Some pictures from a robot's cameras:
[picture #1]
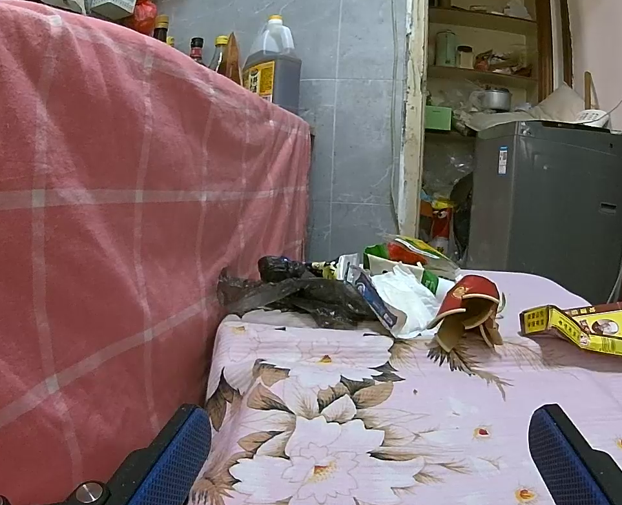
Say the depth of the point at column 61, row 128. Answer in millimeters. 188 mm
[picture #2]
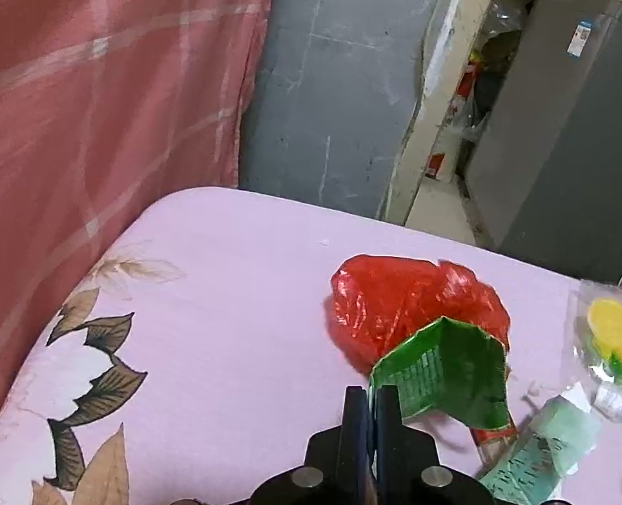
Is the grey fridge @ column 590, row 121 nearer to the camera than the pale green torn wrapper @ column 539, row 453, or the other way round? the pale green torn wrapper
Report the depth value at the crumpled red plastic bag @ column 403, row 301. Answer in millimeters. 164 mm
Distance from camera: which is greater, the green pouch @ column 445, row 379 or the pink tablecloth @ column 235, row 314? the pink tablecloth
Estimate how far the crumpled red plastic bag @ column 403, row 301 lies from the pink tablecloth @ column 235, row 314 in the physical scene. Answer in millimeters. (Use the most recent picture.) 92 mm
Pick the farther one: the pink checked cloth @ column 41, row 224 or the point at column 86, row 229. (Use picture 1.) the point at column 86, row 229
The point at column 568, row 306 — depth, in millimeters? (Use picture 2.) 258 mm
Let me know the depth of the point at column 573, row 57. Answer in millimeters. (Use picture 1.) 1545 mm
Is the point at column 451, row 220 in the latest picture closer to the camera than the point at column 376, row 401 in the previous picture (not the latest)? no
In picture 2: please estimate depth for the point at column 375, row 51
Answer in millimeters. 466 mm
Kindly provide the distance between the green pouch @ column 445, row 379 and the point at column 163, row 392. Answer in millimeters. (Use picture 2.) 122 mm
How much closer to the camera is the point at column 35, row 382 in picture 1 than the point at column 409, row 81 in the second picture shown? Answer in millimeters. 308 mm
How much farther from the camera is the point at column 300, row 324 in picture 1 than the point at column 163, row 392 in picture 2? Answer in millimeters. 219 mm
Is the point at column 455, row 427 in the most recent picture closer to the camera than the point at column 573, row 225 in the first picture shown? yes
